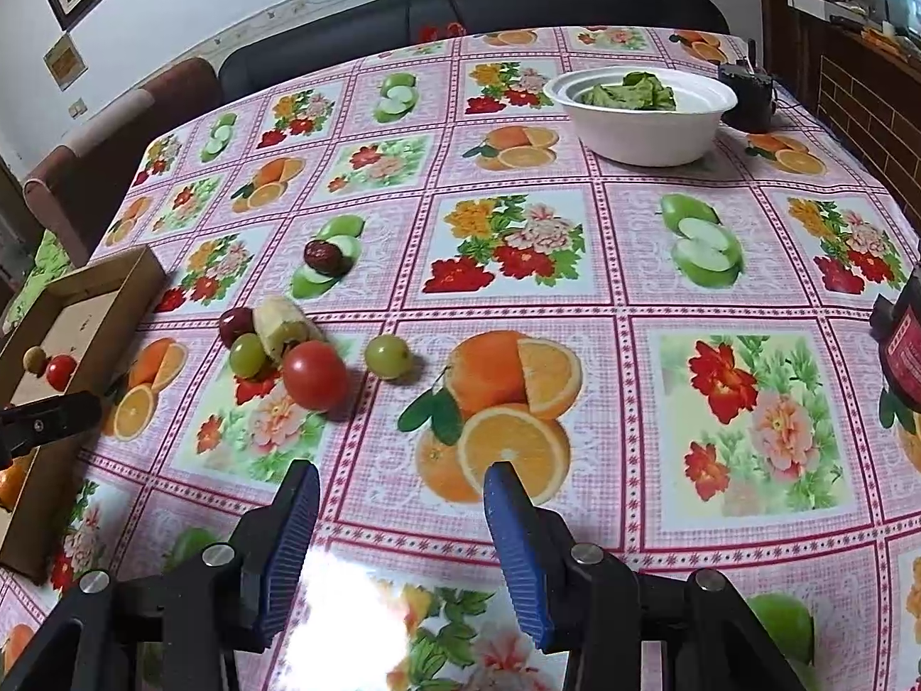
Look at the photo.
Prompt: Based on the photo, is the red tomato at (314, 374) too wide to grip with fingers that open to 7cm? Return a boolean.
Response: False

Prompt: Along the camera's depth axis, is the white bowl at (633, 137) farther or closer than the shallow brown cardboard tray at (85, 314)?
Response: closer

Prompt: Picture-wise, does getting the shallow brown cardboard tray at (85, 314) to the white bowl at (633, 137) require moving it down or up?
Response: up

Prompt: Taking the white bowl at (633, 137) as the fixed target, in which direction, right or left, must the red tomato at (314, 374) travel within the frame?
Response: right

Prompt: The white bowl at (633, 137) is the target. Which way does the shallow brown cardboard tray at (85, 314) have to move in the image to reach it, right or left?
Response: right

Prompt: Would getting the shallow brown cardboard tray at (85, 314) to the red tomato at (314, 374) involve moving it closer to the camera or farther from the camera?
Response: closer

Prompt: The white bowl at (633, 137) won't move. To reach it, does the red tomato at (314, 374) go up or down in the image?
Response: up

